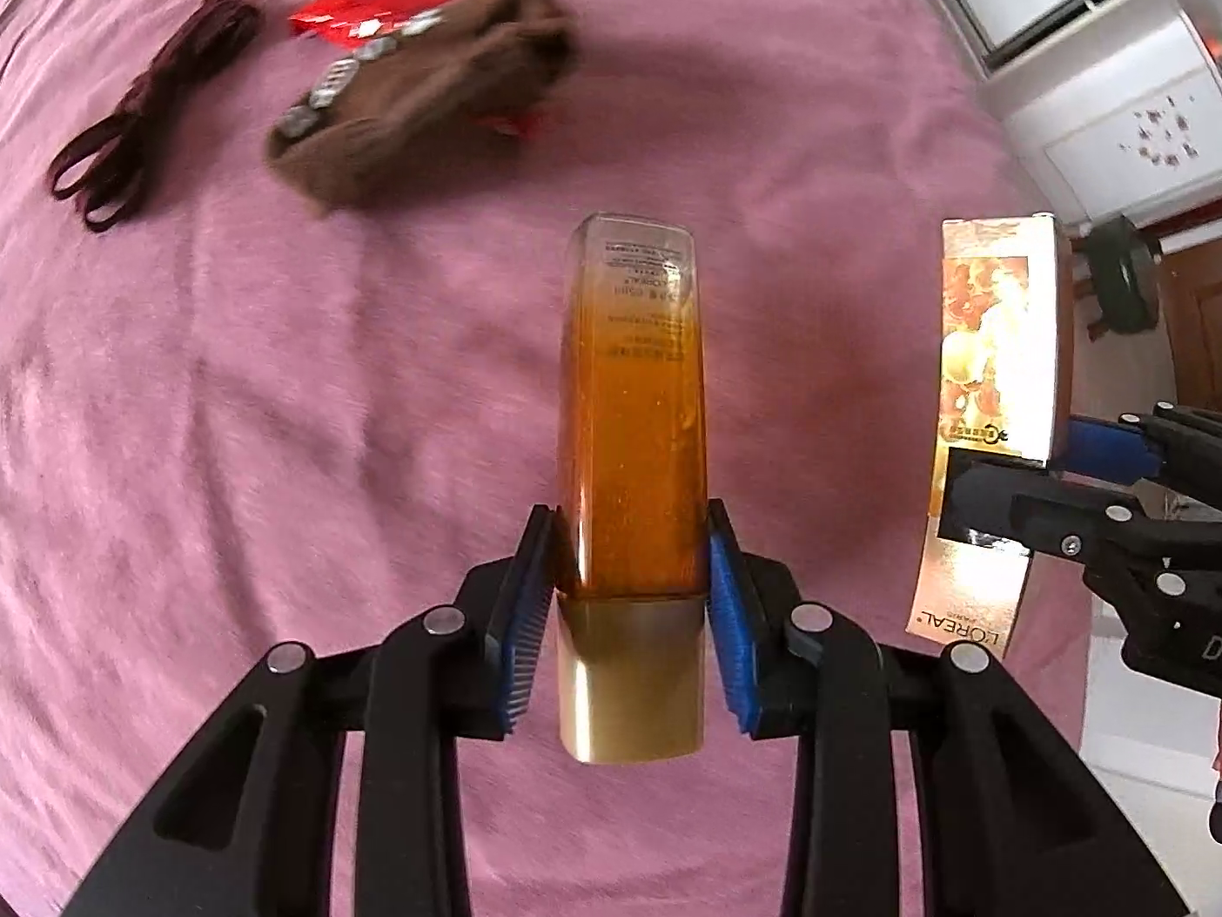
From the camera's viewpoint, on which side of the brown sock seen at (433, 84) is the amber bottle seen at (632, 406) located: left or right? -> Right
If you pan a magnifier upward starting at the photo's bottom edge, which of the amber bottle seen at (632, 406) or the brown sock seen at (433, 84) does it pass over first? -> The amber bottle
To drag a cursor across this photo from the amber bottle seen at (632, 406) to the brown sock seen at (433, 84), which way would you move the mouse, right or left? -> Left
